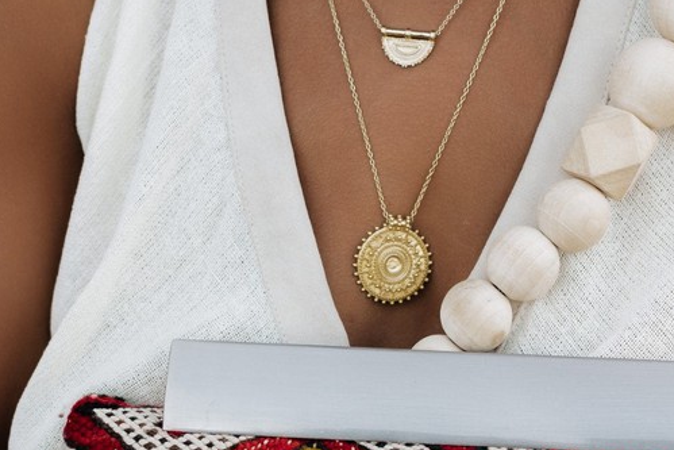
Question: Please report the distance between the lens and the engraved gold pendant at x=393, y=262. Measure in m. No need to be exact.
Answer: 0.78 m

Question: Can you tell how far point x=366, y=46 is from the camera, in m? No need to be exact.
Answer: 0.81 m

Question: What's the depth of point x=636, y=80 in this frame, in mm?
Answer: 741 mm

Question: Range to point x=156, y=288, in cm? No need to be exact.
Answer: 78 cm

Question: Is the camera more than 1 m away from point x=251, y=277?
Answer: Nope

